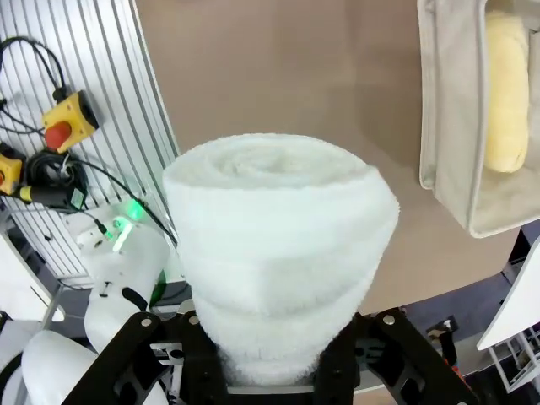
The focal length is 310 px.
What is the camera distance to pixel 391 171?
396 millimetres

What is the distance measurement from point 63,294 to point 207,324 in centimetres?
84.9

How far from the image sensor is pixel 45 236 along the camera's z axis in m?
0.579

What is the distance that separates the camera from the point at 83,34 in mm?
374

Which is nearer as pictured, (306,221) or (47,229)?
(306,221)

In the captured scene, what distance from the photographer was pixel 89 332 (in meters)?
0.410

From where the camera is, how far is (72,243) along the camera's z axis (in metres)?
0.586

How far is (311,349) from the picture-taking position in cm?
8.7

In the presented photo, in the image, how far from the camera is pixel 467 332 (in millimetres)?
2158

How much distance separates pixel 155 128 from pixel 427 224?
0.471 m

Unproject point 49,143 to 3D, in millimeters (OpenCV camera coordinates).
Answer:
(-336, -99, 373)

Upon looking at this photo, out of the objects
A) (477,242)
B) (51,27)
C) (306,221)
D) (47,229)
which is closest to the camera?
(306,221)

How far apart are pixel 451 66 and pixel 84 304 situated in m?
0.963

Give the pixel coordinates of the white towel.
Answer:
(278,252)

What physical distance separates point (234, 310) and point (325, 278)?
0.086 feet

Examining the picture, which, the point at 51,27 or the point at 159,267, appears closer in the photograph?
the point at 51,27

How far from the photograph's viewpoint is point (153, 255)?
56.8 cm

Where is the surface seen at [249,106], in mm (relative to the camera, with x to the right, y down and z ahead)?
(-25, -116, 338)
